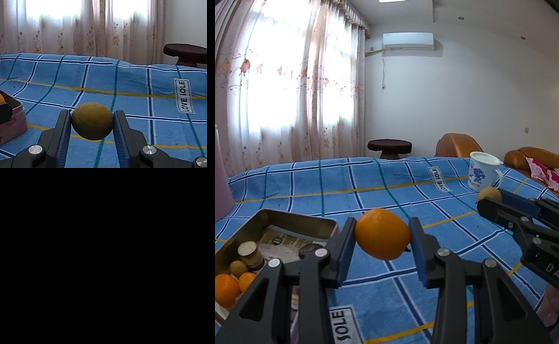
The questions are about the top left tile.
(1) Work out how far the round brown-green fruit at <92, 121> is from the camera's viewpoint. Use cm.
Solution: 11.2
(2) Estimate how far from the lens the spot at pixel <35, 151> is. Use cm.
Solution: 7.5
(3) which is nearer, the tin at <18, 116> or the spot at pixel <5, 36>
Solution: tin at <18, 116>
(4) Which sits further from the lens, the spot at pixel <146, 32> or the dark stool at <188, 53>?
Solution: spot at pixel <146, 32>
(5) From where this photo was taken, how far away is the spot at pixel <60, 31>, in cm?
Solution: 131.0
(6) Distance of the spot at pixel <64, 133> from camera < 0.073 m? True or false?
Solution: false
